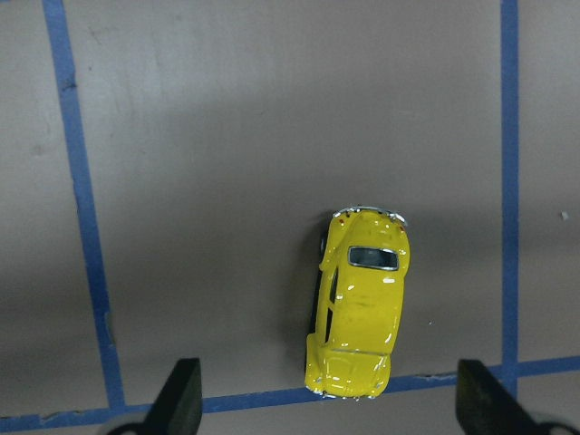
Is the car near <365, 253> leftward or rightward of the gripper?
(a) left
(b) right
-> b
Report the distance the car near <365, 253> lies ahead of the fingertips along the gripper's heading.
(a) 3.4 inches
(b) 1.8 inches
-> b
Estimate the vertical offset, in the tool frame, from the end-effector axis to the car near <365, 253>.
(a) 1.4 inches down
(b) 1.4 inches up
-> b
